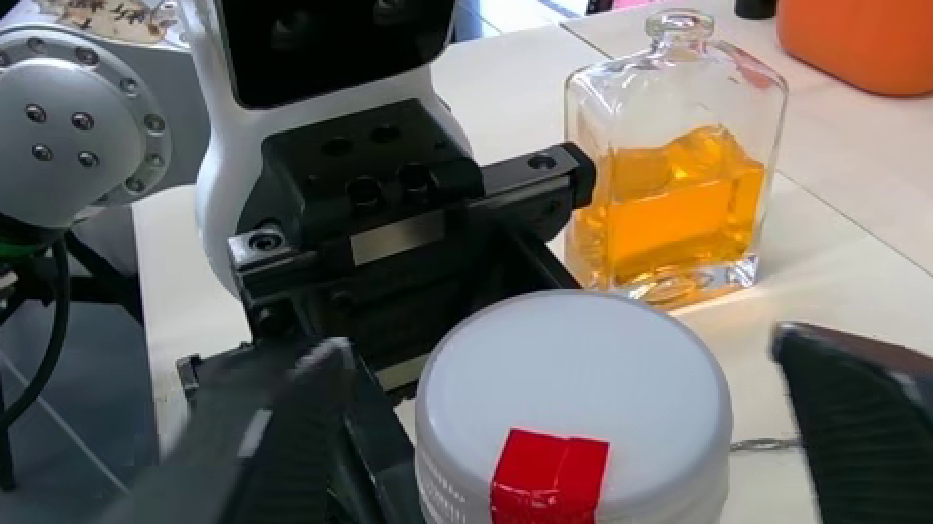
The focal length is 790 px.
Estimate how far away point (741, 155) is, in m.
0.36
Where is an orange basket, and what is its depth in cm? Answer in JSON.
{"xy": [921, 5], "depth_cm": 52.3}
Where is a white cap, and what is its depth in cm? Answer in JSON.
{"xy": [552, 364], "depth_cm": 8.6}
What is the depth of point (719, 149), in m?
0.36
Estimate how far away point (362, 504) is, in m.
0.13
